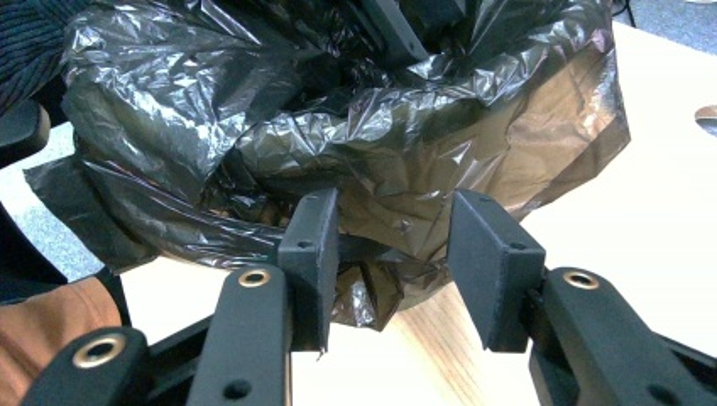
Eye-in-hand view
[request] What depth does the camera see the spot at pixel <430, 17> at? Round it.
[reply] around 7 in
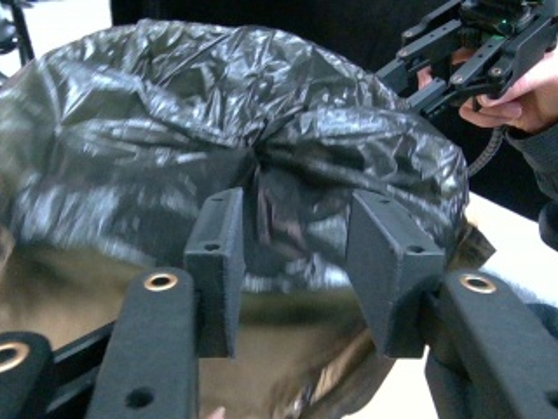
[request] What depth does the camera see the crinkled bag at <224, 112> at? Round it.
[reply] around 8 in
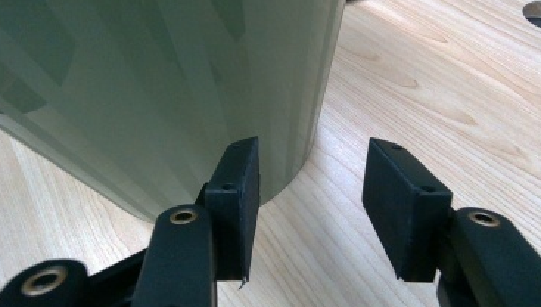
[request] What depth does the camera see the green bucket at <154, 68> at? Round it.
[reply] around 3 in
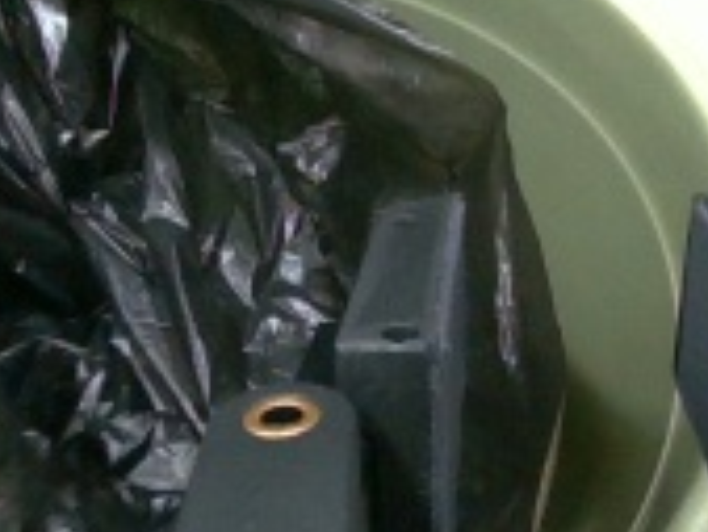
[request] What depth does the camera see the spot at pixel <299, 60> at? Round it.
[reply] around 6 in
